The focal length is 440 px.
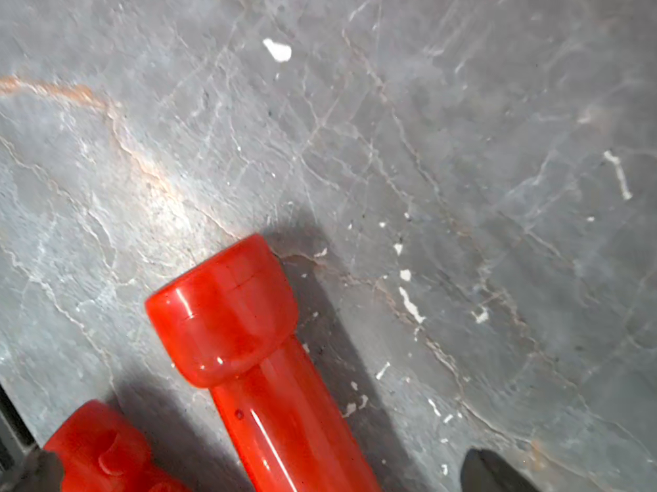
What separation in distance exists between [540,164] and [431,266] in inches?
1.79

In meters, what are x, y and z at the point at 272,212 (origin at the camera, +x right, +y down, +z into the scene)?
(-0.022, -0.012, 0.165)

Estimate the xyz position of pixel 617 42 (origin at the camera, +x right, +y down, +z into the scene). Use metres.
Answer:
(0.086, -0.059, 0.147)

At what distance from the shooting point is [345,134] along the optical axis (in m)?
0.159

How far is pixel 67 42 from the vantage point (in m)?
0.165

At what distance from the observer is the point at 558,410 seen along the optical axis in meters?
0.163

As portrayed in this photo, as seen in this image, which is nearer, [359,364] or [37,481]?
[37,481]

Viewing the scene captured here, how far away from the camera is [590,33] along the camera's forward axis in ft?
0.483

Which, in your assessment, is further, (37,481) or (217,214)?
(217,214)

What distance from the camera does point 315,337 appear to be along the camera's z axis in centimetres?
17.0

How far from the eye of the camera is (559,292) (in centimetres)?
15.8

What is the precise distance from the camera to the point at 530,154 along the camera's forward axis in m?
0.154

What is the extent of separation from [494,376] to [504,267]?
0.036m

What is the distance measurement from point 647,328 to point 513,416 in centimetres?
4.9

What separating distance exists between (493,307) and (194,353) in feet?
0.332

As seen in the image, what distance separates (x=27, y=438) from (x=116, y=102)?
153mm

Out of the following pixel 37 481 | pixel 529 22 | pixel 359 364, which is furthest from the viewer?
pixel 359 364

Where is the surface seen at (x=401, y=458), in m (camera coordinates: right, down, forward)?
(0.025, 0.073, 0.172)

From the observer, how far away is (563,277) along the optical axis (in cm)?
15.8

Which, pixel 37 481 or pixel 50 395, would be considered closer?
pixel 37 481

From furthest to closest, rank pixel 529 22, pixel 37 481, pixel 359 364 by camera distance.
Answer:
pixel 359 364
pixel 529 22
pixel 37 481

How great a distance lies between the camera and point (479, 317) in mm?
162
